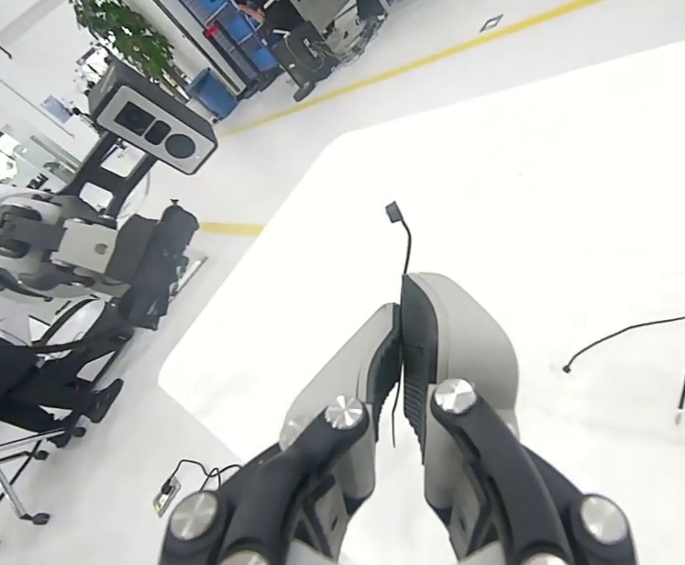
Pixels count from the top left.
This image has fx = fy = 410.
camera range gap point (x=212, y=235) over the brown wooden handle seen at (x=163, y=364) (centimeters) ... brown wooden handle not found
